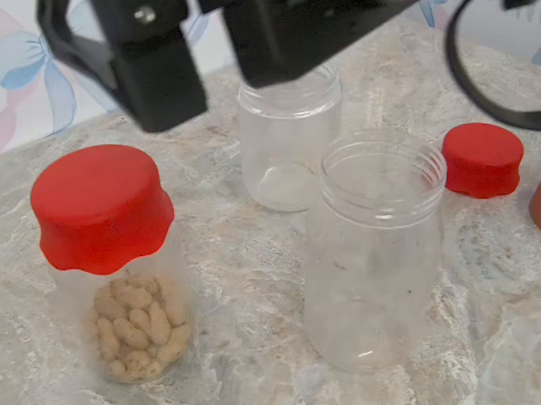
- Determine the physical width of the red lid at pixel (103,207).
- 6.2 centimeters
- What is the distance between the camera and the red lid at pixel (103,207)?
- I'd say 23.4 centimeters.
